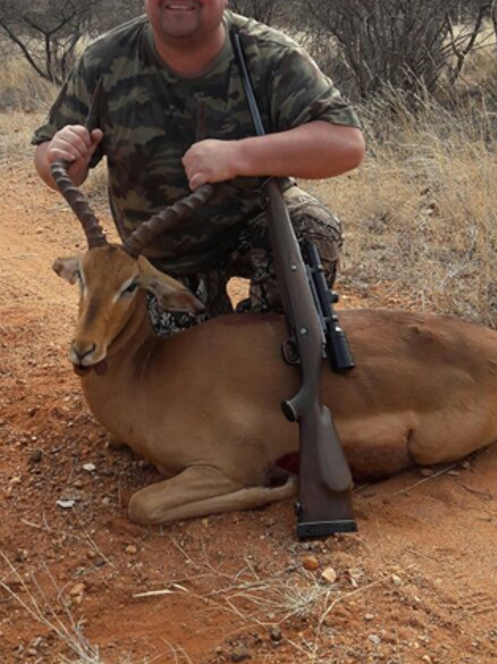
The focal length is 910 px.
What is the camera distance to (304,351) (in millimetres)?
3551

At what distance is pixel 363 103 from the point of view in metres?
10.4

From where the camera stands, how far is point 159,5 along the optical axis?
3.80m

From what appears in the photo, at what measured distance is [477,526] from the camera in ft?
11.6

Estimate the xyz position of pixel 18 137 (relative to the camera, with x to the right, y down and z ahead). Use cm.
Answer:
(-312, -264, 1208)

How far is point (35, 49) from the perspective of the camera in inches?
831

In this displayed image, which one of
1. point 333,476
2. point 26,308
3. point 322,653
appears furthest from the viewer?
point 26,308

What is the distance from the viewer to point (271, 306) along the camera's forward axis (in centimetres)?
435

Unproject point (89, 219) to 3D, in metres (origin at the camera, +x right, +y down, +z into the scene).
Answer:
(-0.63, -0.44, 3.54)

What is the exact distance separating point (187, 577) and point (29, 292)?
11.4 ft

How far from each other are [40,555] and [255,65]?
2260mm

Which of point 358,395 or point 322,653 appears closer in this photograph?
point 322,653

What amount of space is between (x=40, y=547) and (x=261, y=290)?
5.23 feet

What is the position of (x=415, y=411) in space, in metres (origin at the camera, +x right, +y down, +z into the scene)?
(0.68, 0.32, 3.86)

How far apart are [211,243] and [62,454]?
1211mm

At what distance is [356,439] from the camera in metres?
3.78

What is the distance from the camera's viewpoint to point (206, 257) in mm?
4466

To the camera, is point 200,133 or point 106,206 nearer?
point 200,133

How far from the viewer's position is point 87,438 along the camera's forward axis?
429cm

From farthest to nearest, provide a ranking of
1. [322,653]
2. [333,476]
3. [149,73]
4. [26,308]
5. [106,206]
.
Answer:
[106,206]
[26,308]
[149,73]
[333,476]
[322,653]

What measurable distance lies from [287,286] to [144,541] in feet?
3.70

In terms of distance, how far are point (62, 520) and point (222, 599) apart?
2.86ft

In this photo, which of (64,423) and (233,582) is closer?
(233,582)
